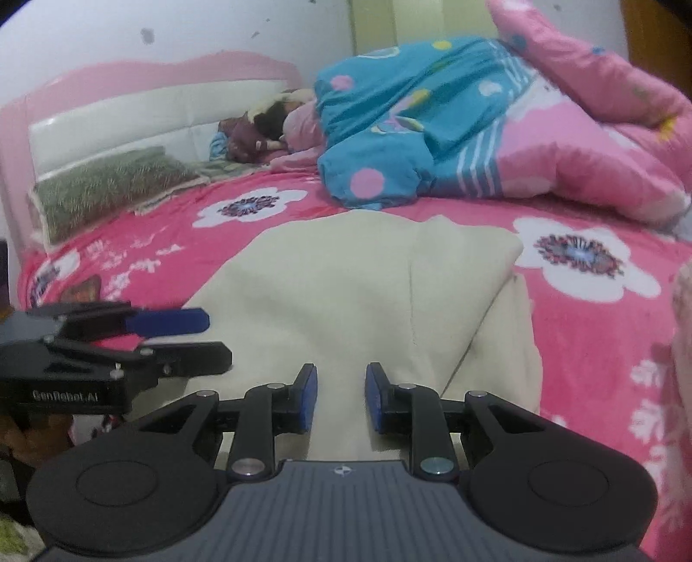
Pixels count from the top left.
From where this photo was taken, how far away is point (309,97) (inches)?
46.7
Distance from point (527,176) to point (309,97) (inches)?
42.2
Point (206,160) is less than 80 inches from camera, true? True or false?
True.
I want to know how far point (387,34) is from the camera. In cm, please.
171.7
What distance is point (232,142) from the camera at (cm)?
111.3
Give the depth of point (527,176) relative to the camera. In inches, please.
18.3
